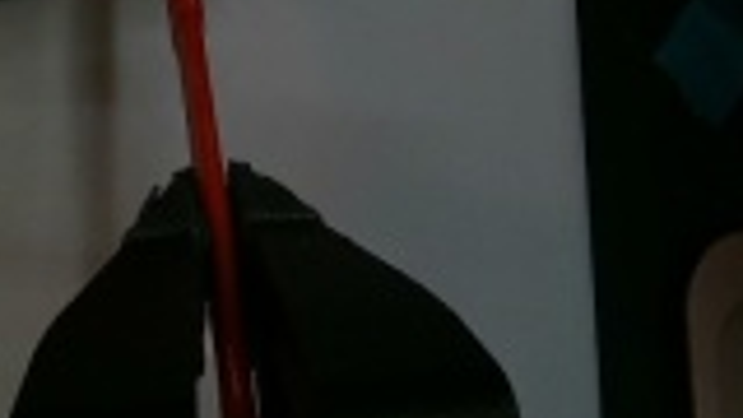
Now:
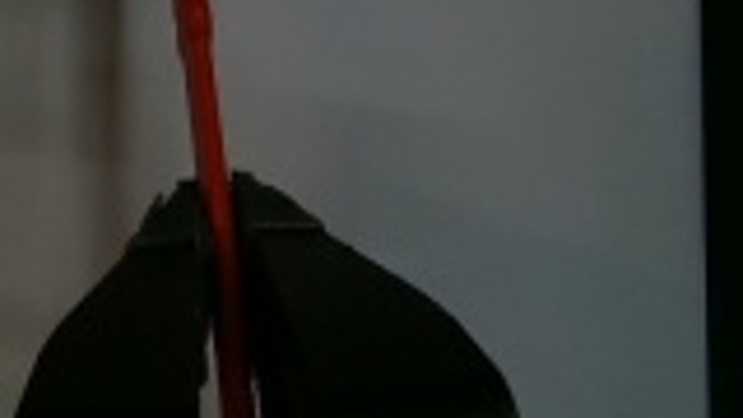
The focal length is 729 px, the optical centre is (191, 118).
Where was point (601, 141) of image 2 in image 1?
[495, 143]
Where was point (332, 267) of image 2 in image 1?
on the gripper
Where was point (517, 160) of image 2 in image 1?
[420, 167]
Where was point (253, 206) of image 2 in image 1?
on the gripper
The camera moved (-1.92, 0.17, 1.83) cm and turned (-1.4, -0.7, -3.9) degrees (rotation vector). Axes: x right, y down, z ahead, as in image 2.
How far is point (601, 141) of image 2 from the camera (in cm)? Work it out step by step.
Same point in image 1: (495, 143)
Lens distortion: small
With the camera's turn undone = (495, 143) rotated by (1.4, 0.7, 3.9) degrees = (503, 146)
Disparity in x = 503 - 601 = -98 px
Pixels from centre = 503 - 191 = 312 px
Depth = (focal length * move right - pixels from centre * move ahead) / disparity = (729 * (-1.92) - 312 * 1.83) / (-98) = (-1399.68 - 570.96) / (-98) = -1970.64 / (-98) = 20.1 cm
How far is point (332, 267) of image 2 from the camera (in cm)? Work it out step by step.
Same point in image 1: it moves with the camera, so can't triangulate
Depth by eye ≈ 9.8 cm
